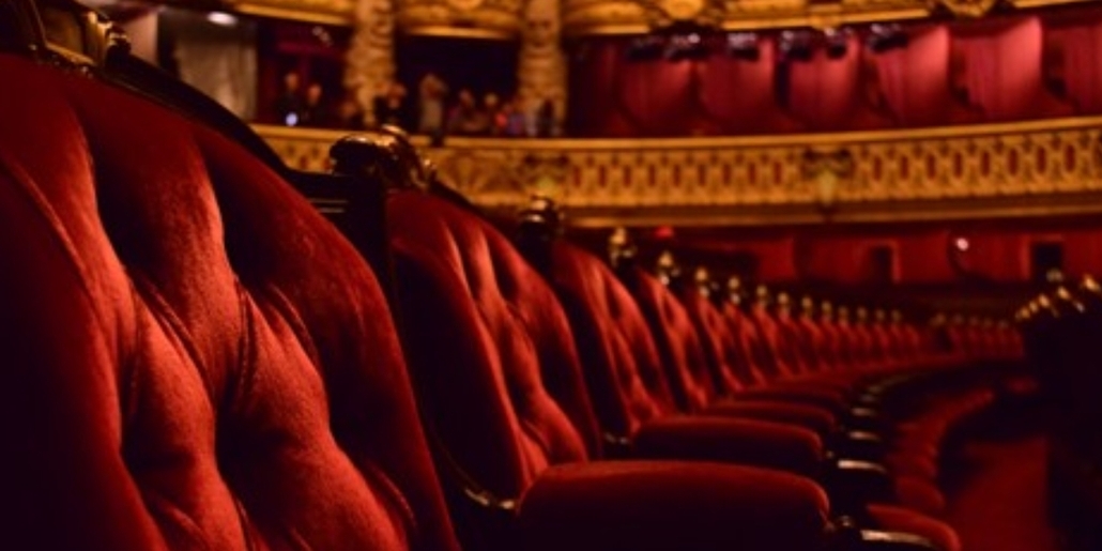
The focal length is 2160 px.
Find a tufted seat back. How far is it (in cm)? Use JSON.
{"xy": [487, 347], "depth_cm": 400.3}
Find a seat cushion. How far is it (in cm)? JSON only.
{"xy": [732, 442], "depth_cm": 494.1}
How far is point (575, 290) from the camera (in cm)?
516.7
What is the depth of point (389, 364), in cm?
349.1
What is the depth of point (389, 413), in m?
3.467
